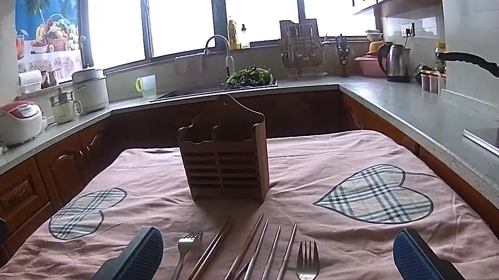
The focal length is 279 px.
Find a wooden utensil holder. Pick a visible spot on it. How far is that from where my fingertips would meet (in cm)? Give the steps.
Where the fingertips would meet: pixel (279, 224), depth ≈ 12.9 cm
Wooden utensil holder: pixel (224, 160), depth ≈ 47.2 cm
Ahead = object depth − fingertip depth = 47.2 − 12.9 = 34.3 cm
Right of the fingertips ≈ -9.0 cm
Down from the fingertips ≈ -1.7 cm
Total distance = √(ahead² + right² + down²) = √(34.3² + (-9.0)² + (-1.7)²) = 35.5 cm
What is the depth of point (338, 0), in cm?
202.0
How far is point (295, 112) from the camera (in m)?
1.559
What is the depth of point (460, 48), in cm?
78.4
